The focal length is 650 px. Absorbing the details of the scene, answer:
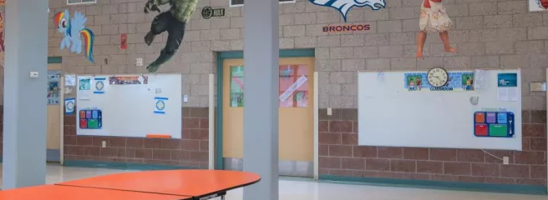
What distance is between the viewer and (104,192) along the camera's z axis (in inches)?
141

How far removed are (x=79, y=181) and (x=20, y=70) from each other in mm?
3376

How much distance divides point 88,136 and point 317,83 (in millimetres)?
4361

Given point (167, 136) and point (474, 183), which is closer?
point (474, 183)

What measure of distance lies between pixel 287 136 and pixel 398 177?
1.79 meters

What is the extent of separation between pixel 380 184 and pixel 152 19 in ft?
15.1

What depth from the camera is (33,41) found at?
7136 mm

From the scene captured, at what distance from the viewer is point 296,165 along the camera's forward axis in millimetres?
10171

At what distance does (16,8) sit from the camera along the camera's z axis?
7.02 m

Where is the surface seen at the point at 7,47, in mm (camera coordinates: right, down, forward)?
(-3007, -601, 7049)

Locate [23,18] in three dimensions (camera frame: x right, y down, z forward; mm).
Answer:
(-2809, -918, 7049)

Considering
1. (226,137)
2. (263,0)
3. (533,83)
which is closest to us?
(263,0)

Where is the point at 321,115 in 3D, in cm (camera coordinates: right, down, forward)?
(69, 23, 986)

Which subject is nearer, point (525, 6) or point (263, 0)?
point (263, 0)

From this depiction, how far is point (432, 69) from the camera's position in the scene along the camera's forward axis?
9.28 metres

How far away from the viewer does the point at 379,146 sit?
377 inches

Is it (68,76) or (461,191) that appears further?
(68,76)

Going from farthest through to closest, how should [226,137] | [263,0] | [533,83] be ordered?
[226,137]
[533,83]
[263,0]

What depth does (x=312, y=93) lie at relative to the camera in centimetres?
1005

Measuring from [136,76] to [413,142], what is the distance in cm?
472

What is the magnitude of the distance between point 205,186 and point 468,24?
613cm

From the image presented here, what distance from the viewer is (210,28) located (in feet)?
34.2

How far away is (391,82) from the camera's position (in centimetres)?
948
